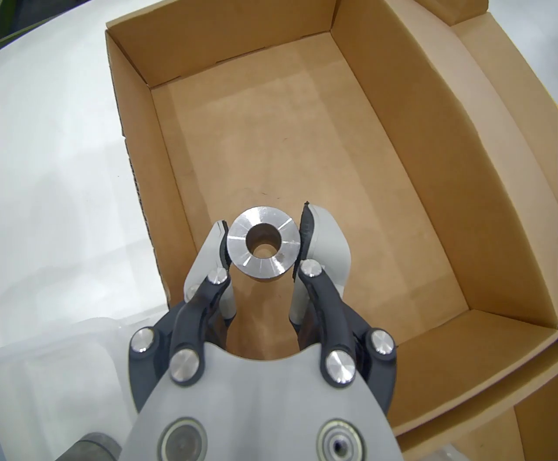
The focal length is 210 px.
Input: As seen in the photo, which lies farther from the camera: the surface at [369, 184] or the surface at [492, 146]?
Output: surface at [369, 184]
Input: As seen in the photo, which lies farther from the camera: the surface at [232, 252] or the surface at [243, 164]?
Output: surface at [243, 164]
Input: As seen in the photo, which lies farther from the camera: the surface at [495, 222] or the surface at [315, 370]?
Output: surface at [495, 222]
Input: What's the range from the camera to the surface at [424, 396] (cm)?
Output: 10.6
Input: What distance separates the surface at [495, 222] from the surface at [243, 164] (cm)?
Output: 19.2
